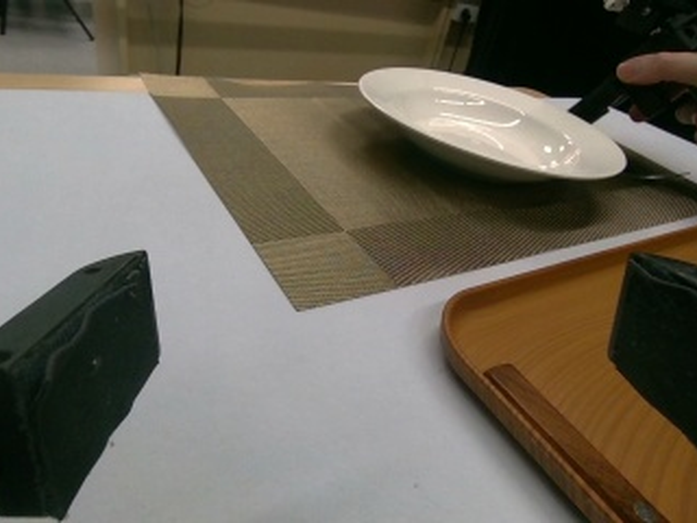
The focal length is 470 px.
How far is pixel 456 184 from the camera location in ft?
1.138

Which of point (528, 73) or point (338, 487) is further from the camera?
point (528, 73)

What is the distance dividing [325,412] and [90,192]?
0.170 m

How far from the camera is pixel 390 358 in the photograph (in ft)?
0.630

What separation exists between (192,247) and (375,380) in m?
0.107

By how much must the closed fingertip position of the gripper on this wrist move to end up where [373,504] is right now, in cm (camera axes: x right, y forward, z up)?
(0.1, 3.1, -7.1)

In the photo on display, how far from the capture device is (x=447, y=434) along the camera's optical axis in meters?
0.168

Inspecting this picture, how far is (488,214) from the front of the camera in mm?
319

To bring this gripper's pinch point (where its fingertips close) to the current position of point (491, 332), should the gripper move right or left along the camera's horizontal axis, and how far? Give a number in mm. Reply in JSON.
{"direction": "right", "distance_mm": 58}

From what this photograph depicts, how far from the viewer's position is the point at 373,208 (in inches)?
11.47

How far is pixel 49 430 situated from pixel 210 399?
10.3 cm

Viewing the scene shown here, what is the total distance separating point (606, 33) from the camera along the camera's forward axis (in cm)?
125.2

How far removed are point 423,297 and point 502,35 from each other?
5.254ft

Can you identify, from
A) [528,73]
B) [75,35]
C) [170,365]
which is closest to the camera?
[170,365]

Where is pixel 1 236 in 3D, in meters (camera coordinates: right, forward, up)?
(-0.151, 0.200, 0.011)

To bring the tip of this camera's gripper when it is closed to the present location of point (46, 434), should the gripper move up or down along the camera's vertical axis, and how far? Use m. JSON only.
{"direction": "down", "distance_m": 0.020}

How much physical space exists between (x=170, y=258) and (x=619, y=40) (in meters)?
1.391

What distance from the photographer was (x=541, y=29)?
56.37 inches

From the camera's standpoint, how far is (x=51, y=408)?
5.9 centimetres

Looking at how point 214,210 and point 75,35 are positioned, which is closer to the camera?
point 214,210

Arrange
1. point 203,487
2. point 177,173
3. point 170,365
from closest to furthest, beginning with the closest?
point 203,487 < point 170,365 < point 177,173

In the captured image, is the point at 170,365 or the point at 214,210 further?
the point at 214,210

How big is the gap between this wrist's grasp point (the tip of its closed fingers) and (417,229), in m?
0.174

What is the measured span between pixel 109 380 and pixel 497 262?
23.3cm

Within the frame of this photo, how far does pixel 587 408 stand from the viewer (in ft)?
0.621

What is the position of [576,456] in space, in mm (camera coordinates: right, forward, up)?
(74, 156, -64)

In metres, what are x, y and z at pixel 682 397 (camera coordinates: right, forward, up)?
(0.054, 0.077, -0.022)
